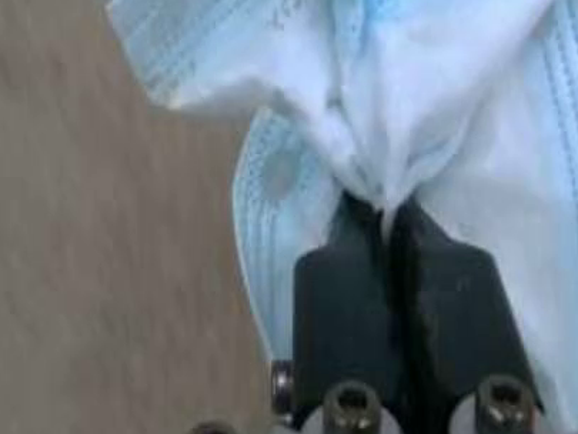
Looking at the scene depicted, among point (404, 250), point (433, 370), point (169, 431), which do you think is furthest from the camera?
point (169, 431)

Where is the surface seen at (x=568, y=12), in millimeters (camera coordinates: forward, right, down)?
(141, 58, -32)

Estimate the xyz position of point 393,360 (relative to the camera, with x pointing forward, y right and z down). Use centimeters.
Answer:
(10.5, 1.6, 1.6)

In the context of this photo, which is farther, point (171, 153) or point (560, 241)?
point (171, 153)

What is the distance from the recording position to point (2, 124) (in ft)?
0.635

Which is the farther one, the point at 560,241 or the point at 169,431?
the point at 169,431

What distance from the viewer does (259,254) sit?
0.146 metres

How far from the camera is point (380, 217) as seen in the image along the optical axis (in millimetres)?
137

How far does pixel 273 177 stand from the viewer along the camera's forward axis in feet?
0.480

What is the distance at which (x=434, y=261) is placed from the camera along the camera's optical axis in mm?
118

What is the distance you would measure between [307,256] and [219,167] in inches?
3.09

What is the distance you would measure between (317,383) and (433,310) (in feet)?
0.070

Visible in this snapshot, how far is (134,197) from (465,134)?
9.5cm

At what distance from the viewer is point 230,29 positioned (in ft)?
0.467

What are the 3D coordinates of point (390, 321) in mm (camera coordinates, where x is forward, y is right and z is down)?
(112, 17, 13)

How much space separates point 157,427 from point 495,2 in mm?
112

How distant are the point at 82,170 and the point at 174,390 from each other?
0.172ft

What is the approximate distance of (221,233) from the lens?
0.194m

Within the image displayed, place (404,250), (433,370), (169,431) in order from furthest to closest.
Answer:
1. (169,431)
2. (404,250)
3. (433,370)

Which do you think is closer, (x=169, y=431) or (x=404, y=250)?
(x=404, y=250)

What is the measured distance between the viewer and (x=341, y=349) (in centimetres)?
10.7

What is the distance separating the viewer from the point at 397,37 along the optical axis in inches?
5.38

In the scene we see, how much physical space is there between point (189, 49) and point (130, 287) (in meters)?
0.063
